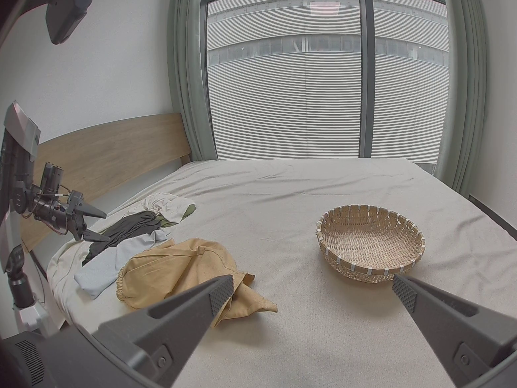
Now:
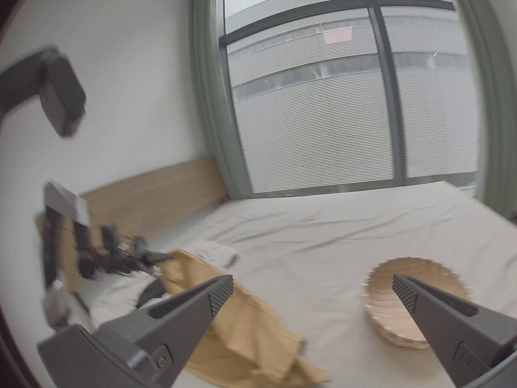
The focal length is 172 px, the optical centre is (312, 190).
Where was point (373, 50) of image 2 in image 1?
[358, 31]
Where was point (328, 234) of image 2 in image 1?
[287, 190]
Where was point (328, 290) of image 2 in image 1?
[283, 234]
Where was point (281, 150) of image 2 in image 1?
[249, 112]
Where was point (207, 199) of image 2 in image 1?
[169, 157]
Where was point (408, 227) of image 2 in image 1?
[366, 189]
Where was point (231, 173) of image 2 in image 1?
[194, 132]
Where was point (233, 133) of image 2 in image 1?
[201, 90]
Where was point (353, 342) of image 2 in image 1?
[305, 280]
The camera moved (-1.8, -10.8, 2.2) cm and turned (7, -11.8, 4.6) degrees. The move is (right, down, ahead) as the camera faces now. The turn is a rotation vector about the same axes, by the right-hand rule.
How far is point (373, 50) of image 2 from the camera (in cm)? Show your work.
Same point in image 1: (358, 31)
Lens distortion: too large to triangulate
Depth by eye ≈ 112.1 cm
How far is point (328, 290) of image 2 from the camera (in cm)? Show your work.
Same point in image 1: (283, 234)
Lens distortion: too large to triangulate
Depth by eye ≈ 49.5 cm
